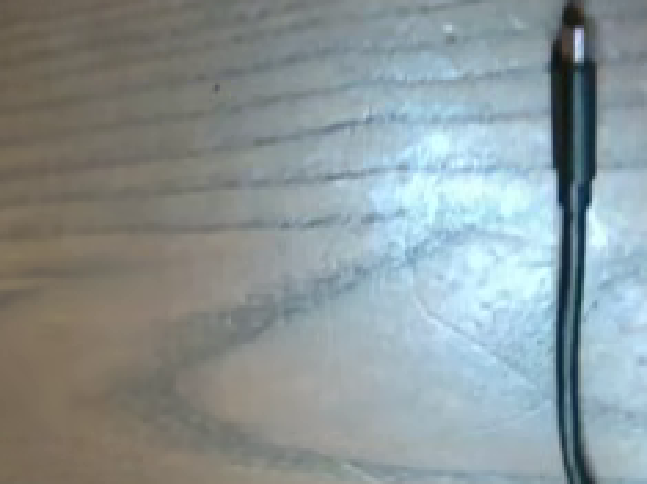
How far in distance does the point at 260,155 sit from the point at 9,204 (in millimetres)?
65

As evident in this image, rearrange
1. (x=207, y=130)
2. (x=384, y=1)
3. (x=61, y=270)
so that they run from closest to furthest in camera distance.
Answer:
(x=384, y=1), (x=207, y=130), (x=61, y=270)

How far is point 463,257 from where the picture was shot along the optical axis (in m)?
0.194

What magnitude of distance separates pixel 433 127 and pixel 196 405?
9.8 centimetres

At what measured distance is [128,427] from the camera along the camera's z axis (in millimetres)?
239

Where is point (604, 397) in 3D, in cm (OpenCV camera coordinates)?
(6.3, 3.5, 20.4)

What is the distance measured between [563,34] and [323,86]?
48 mm

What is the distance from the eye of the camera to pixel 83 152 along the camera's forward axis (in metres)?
0.201

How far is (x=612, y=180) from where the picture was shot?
0.179m

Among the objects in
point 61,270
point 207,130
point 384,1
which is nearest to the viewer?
point 384,1

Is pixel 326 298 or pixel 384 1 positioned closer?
pixel 384 1

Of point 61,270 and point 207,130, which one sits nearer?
point 207,130

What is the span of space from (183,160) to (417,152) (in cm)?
5.2

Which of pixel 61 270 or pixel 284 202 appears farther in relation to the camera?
pixel 61 270

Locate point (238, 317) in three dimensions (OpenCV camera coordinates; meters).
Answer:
(-0.020, 0.018, 0.214)

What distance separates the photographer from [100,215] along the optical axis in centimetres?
20.8

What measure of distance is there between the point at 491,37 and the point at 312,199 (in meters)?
0.052

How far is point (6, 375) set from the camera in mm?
239

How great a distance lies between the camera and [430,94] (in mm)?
178

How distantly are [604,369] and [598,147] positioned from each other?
2.12 inches

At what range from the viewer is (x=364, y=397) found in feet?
0.714

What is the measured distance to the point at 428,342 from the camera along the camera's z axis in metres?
0.207

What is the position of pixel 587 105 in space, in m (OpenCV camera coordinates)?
(0.051, -0.026, 0.172)
